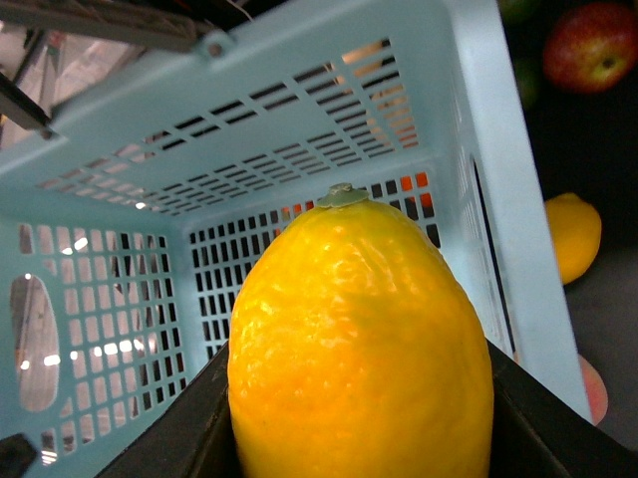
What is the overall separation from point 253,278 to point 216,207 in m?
0.350

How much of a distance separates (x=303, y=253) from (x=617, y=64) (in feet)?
1.449

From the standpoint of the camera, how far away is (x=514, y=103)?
14.4cm

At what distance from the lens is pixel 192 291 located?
0.439m

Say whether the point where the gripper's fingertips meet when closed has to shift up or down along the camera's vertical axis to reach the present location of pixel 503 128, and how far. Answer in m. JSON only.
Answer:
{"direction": "up", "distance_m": 0.065}

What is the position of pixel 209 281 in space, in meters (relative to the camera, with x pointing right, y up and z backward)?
(-0.120, -0.041, -0.434)

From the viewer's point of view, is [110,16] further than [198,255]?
No

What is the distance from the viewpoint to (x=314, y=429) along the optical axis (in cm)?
6.0

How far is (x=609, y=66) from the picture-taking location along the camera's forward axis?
0.367 meters

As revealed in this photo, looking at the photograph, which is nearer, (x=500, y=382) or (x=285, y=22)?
(x=500, y=382)

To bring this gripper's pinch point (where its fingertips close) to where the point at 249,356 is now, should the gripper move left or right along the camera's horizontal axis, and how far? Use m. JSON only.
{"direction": "left", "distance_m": 0.020}

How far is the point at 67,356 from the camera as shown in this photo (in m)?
0.315

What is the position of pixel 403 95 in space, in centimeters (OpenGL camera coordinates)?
(5.2, 9.3, -24.7)

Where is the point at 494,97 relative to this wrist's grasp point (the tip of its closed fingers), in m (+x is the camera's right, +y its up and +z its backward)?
(0.058, 0.078, -0.047)

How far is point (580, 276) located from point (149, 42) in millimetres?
413

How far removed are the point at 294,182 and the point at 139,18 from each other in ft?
0.684

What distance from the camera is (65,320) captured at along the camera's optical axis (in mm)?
319

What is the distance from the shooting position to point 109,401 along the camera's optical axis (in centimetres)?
33.7

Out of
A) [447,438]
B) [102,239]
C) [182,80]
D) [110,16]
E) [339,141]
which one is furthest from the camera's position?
[102,239]

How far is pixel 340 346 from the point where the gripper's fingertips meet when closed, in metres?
0.040

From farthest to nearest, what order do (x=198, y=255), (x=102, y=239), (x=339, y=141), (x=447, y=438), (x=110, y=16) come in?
(x=198, y=255) → (x=102, y=239) → (x=339, y=141) → (x=110, y=16) → (x=447, y=438)

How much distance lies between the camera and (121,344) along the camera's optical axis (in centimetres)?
36.0

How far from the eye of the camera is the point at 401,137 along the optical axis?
0.313m

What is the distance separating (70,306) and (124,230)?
8.7 centimetres

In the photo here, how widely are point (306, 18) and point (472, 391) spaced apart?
0.576 feet

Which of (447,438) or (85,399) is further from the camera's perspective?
(85,399)

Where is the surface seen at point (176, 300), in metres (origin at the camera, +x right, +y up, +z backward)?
(-0.154, -0.061, -0.428)
